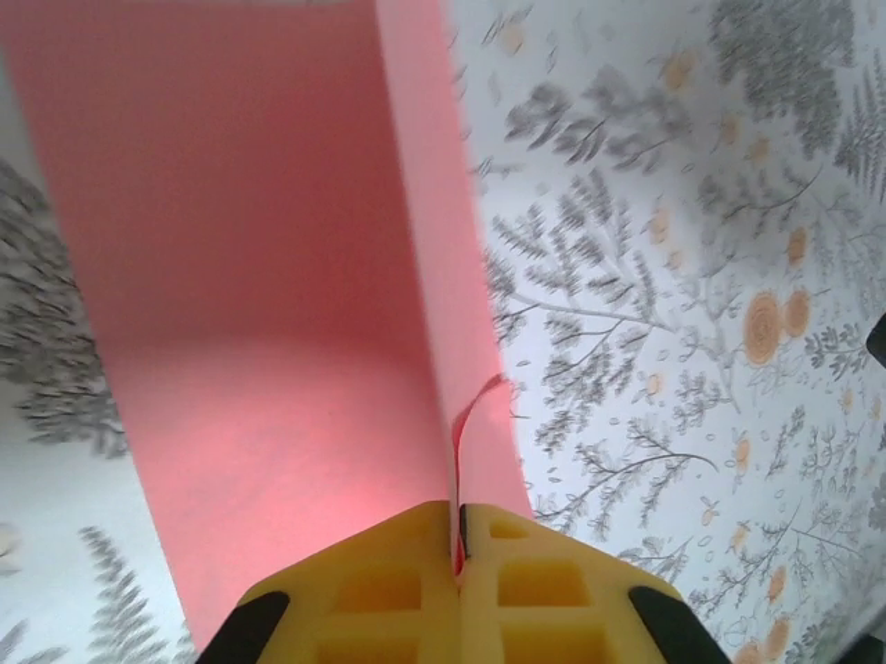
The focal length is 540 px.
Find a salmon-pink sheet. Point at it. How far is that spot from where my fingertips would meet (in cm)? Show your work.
Where the fingertips would meet: pixel (458, 530), depth: about 9.4 cm
Salmon-pink sheet: pixel (216, 144), depth: about 12.4 cm
Ahead = object depth - fingertip depth = 12.4 - 9.4 = 3.0 cm
Right of the fingertips: about -5.5 cm
Down from the fingertips: about -7.8 cm
Distance = sqrt(ahead^2 + right^2 + down^2) = sqrt(3.0^2 + (-5.5)^2 + (-7.8)^2) = 10.0 cm
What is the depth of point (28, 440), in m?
0.111
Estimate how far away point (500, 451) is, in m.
0.187
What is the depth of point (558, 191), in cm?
19.0
